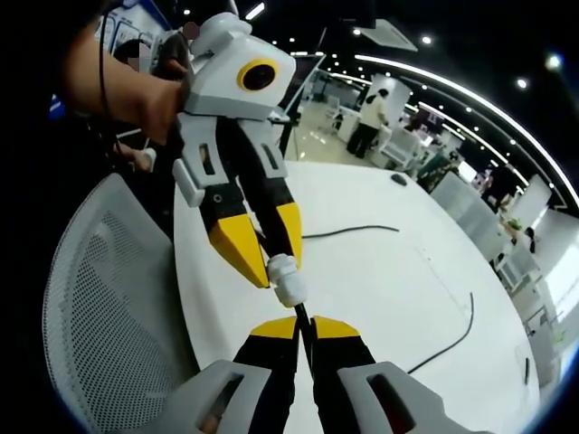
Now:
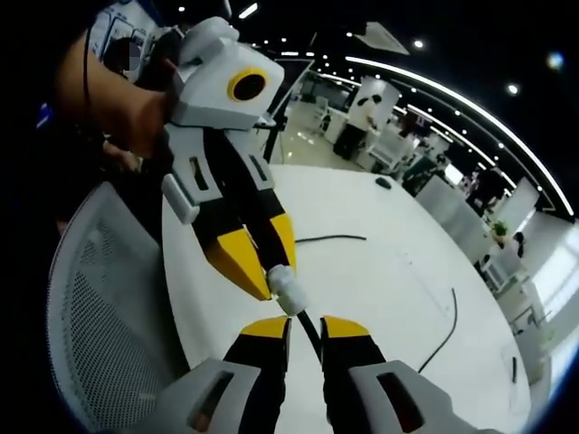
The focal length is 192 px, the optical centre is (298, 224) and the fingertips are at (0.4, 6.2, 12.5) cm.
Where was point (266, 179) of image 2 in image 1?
[277, 168]
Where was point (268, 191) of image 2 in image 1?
[278, 179]
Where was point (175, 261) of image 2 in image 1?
[187, 255]
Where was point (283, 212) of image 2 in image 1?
[292, 201]
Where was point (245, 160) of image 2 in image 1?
[257, 149]
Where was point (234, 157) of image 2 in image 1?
[246, 145]
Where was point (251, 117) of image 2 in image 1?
[262, 106]
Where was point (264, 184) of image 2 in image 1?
[275, 173]
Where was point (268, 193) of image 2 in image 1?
[278, 182]
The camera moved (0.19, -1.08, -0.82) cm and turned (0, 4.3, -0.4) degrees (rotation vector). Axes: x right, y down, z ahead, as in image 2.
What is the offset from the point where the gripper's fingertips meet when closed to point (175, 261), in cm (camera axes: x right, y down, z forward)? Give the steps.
In image 1: (187, 255)
Lens distortion: too large to triangulate
Depth ≈ 27.8 cm
Right of the camera ≈ -21.1 cm
Down from the camera ≈ 6.4 cm
Offset = (right, down, depth) - fingertips = (-21.1, 6.4, 27.8) - (0.4, 6.2, 12.5) = (-21.5, 0.2, 15.3) cm
Between the fingers? no
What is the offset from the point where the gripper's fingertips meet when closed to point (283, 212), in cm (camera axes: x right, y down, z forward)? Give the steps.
In image 1: (292, 201)
Lens distortion: too large to triangulate
Depth ≈ 15.1 cm
Right of the camera = (x - centre x) × depth / focal length = (283 - 298) × 15.1 / 192 = -1.2 cm
Down from the camera = (y - centre y) × depth / focal length = (212 - 224) × 15.1 / 192 = -0.9 cm
Offset = (right, down, depth) - fingertips = (-1.2, -0.9, 15.1) - (0.4, 6.2, 12.5) = (-1.6, -7.1, 2.6) cm
Between the fingers? no
